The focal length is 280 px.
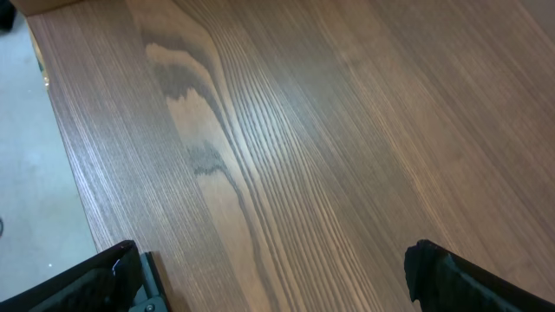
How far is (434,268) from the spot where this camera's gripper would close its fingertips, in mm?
49

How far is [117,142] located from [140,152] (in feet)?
0.117

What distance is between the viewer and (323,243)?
14.62 inches

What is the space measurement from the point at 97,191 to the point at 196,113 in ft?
0.545

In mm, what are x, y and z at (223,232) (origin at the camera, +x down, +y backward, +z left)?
(99, -365, 72)

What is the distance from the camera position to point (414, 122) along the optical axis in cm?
43.3

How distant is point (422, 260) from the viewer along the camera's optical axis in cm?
9.1

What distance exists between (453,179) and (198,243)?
14.63 inches

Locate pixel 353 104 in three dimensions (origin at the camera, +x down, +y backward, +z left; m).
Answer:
(-0.081, -0.433, -0.115)

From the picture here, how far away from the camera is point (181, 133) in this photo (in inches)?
15.65

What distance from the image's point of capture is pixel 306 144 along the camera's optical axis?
40.8 cm

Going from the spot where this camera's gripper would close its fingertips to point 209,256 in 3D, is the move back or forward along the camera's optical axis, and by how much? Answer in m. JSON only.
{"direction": "forward", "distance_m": 0.261}

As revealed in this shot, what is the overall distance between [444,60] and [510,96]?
122 millimetres

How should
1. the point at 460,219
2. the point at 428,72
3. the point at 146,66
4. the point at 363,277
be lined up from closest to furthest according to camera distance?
the point at 363,277 < the point at 460,219 < the point at 146,66 < the point at 428,72

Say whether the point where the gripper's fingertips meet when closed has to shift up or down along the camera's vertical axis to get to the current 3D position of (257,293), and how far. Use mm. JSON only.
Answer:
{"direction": "down", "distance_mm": 136}

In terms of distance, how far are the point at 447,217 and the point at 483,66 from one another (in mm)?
277

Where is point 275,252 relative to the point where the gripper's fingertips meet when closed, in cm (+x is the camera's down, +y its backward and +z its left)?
(9.0, -26.8, 0.4)

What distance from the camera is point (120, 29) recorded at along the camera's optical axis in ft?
1.435

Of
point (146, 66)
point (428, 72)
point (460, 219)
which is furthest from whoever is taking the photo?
point (428, 72)

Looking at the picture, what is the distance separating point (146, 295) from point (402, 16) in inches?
22.71

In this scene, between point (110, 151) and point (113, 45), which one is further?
point (113, 45)

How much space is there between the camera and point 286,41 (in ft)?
1.493

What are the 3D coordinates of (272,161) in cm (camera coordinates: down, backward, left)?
(0.7, -39.7, 0.9)

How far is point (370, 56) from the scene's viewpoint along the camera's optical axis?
1.511ft

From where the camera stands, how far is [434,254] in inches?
3.35

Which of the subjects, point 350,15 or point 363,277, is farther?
point 350,15
